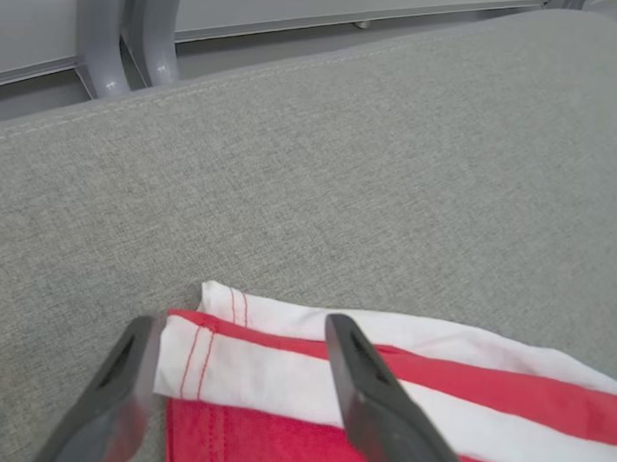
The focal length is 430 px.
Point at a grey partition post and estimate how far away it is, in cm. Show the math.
Position in the image: (109, 6)
Opposite edges: (76, 31), (119, 31)
Span in pixels = 119 - 76 = 43 px
Real span ≈ 4.0 cm
Distance = focal length · real span / span in pixels = 430 · 4.0 / 43 = 40.0 cm
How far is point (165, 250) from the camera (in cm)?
18.3
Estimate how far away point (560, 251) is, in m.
0.290
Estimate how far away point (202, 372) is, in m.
0.165
